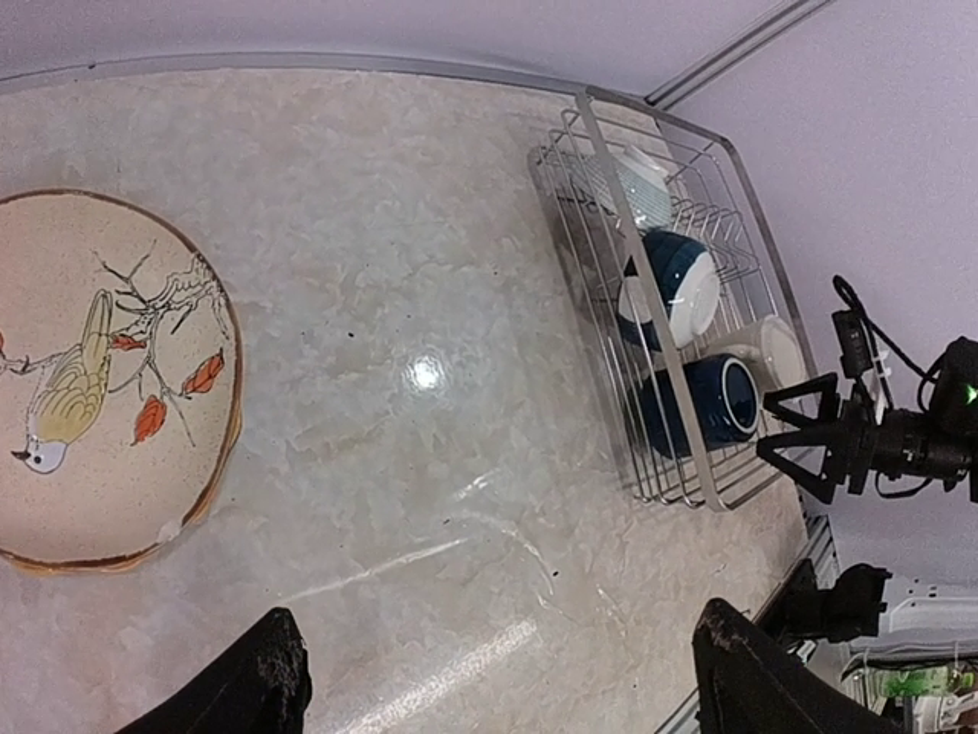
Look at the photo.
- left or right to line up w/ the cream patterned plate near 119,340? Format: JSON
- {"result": "left"}
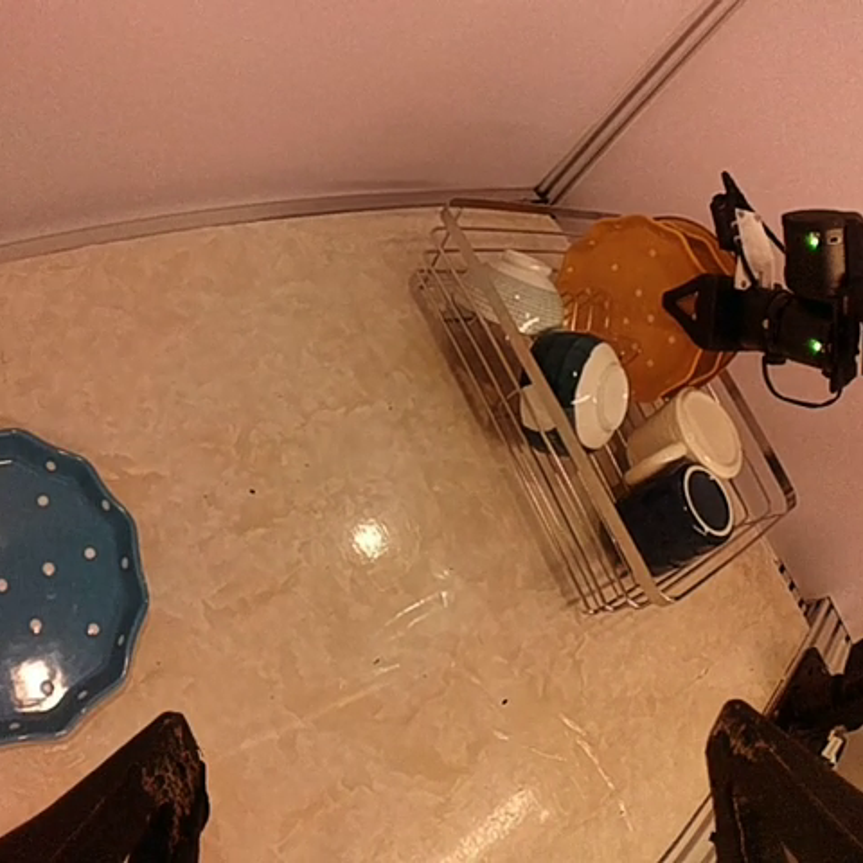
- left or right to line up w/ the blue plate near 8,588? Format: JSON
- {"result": "left"}
